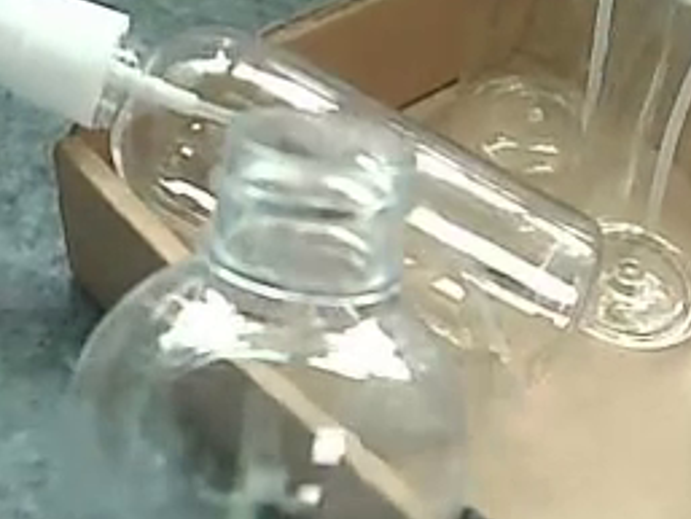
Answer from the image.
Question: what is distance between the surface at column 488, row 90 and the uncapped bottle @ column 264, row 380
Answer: 22.3 cm

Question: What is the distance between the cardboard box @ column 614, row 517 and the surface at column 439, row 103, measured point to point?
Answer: 12.2 cm

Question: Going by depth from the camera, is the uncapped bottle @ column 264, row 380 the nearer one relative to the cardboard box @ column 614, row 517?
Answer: Yes

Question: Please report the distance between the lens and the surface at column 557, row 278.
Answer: 24.2 cm

